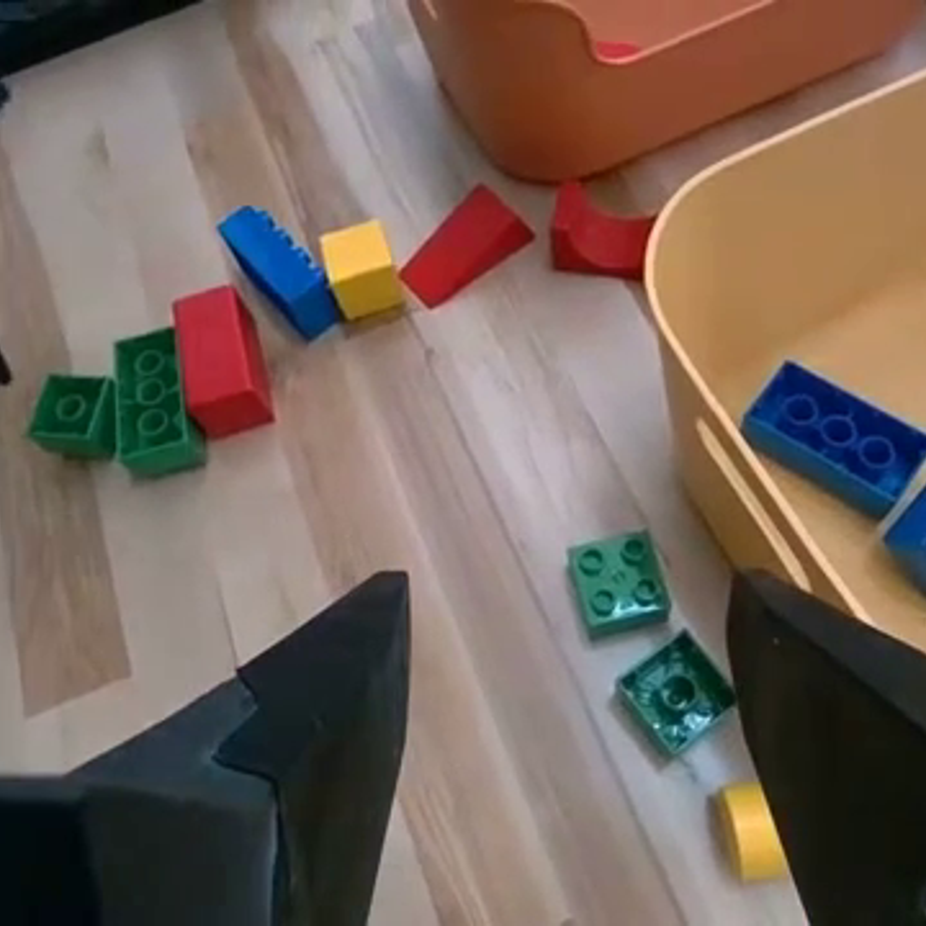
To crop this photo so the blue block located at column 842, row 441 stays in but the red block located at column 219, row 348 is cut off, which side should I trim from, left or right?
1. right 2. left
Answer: 2
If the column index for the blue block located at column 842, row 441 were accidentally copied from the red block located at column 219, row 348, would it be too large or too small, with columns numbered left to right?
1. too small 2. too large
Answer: 1
